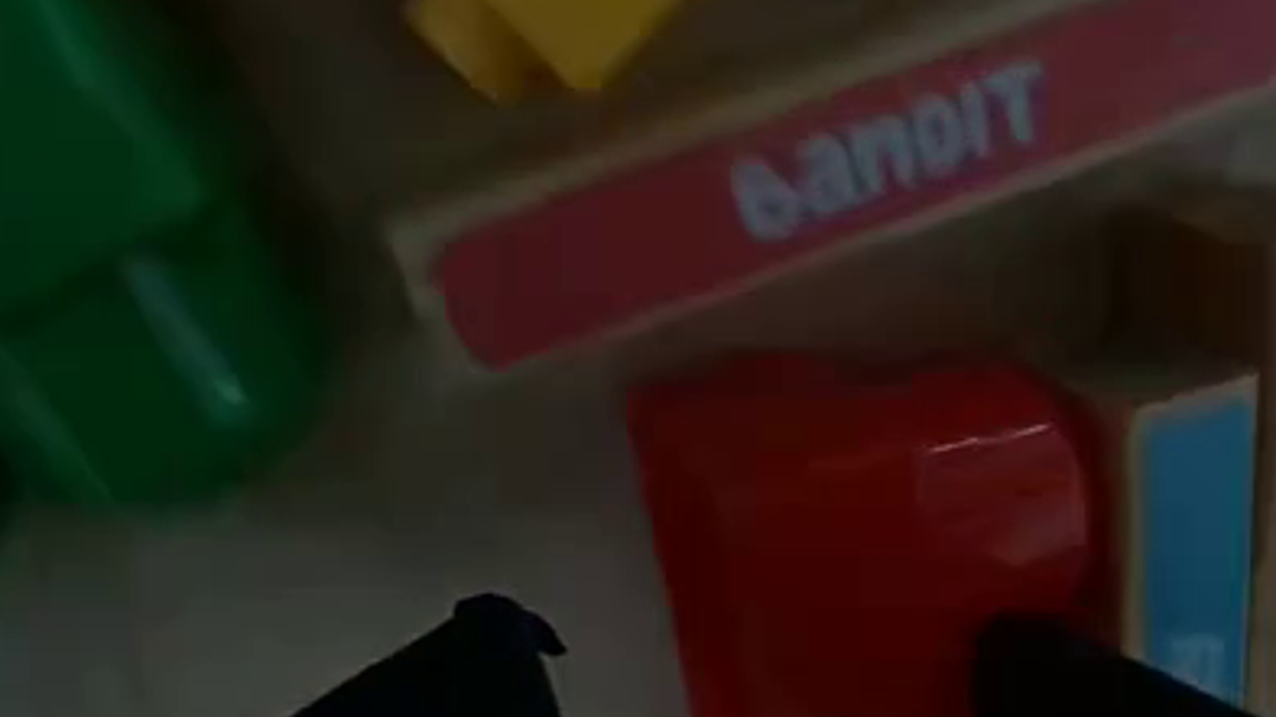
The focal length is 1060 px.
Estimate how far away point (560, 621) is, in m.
0.125
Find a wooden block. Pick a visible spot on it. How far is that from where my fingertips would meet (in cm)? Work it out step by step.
Where the fingertips would meet: at (763, 651), depth ≈ 10.9 cm
Wooden block: at (1001, 89), depth ≈ 8.9 cm
Ahead = object depth - fingertip depth = 8.9 - 10.9 = -2.0 cm
Right of the fingertips ≈ 1.8 cm
Down from the fingertips ≈ -5.1 cm
Straight-line distance = √(ahead² + right² + down²) = √((-2.0)² + 1.8² + (-5.1)²) = 5.8 cm
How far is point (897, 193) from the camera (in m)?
0.092
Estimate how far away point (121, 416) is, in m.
0.085
